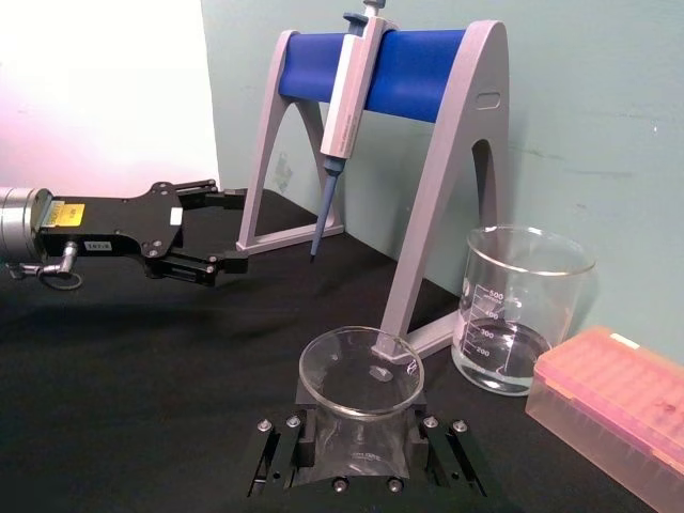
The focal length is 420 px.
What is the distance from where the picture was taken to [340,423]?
13.9 centimetres

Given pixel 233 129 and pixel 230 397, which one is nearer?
pixel 230 397

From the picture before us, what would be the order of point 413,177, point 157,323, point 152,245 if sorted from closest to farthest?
point 152,245
point 157,323
point 413,177

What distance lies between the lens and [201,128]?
1.01 metres

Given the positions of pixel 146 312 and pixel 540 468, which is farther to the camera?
pixel 146 312

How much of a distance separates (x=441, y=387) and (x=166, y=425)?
217 mm

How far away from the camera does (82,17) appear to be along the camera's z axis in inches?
32.36

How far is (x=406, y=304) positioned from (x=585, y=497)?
171 millimetres

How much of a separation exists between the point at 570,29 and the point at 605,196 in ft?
0.44

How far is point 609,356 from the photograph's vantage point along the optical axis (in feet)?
1.01

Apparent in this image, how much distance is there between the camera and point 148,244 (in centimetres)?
31.0

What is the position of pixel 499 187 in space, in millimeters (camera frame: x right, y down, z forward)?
(136, -59, 357)

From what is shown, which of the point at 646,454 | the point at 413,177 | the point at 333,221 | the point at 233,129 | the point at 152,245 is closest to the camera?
the point at 646,454

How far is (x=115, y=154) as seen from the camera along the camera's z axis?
94.5 cm

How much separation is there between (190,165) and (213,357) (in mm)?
775

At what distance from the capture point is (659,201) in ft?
0.99

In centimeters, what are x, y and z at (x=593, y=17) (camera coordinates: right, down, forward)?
(18.9, -17.8, 31.0)

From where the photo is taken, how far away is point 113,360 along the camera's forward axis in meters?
0.36

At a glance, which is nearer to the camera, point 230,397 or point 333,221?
point 230,397

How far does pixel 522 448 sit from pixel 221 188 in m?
0.94

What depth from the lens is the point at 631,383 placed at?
0.28 m

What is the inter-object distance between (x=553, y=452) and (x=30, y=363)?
0.42 metres

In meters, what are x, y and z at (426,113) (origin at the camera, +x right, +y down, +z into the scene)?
(0.068, -0.111, 0.327)
